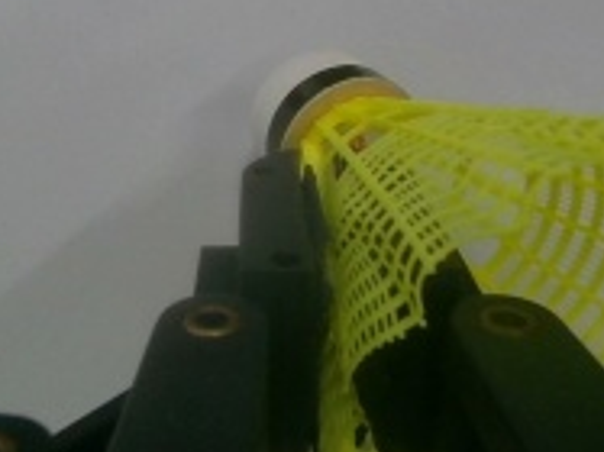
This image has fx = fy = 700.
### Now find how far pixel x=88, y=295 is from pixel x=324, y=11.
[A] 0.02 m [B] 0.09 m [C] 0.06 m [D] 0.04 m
B

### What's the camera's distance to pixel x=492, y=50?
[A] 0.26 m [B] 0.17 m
B

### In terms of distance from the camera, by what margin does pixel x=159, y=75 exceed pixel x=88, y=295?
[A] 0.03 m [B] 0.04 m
A

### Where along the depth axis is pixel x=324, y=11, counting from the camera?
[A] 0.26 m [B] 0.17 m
B

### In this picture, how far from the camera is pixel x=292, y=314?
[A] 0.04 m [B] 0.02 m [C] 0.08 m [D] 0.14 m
C

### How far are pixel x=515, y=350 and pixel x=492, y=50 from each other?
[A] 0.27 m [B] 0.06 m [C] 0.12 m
C

